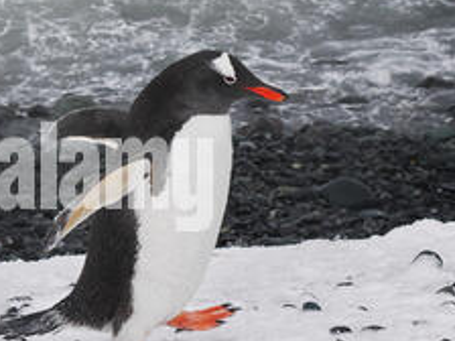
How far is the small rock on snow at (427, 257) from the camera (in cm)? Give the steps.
Edge pixels: (412, 258), (443, 263)
True span ≈ 14.7 cm
Apparent span = √((443 − 412)² + (263 − 258)²) = 31 px
Focal length ≈ 1130 px
Depth = focal length × true span / apparent span = 1130 × 14.7 / 31 = 535.8 cm
